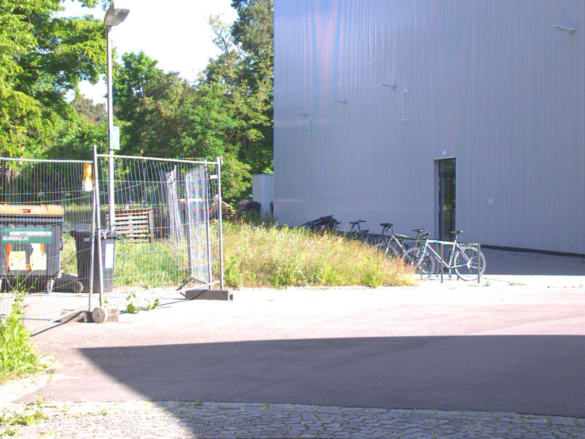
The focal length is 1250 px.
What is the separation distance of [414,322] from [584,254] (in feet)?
63.4

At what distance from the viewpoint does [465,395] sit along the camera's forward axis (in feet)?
31.4

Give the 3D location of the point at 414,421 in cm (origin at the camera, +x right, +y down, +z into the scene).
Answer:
(82, 134, 840)

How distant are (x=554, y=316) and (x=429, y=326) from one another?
87.2 inches

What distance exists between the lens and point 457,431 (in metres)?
8.18

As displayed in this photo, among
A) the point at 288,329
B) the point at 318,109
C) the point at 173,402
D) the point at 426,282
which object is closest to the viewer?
the point at 173,402

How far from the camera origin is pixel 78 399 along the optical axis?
9.55 m

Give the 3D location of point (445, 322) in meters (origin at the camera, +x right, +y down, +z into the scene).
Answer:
(1.84, 1.23, 15.07)

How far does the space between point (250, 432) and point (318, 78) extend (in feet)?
187

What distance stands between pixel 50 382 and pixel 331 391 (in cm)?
258

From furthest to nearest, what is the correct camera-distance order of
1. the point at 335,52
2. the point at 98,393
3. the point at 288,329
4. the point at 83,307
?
the point at 335,52 → the point at 83,307 → the point at 288,329 → the point at 98,393

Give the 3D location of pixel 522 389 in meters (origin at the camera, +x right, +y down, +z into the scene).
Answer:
(1.82, 1.33, 9.96)

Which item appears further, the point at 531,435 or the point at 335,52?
the point at 335,52

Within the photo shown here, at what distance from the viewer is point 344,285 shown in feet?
72.3

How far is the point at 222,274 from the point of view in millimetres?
22019

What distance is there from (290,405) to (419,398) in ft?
3.19

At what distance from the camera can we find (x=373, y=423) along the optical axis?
27.5 feet

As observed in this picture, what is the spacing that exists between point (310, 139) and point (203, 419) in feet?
189

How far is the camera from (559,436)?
26.5 feet

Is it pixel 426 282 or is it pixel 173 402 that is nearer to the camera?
pixel 173 402

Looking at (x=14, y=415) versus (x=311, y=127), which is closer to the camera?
(x=14, y=415)

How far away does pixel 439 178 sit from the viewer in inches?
1770

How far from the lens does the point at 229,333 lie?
13861mm
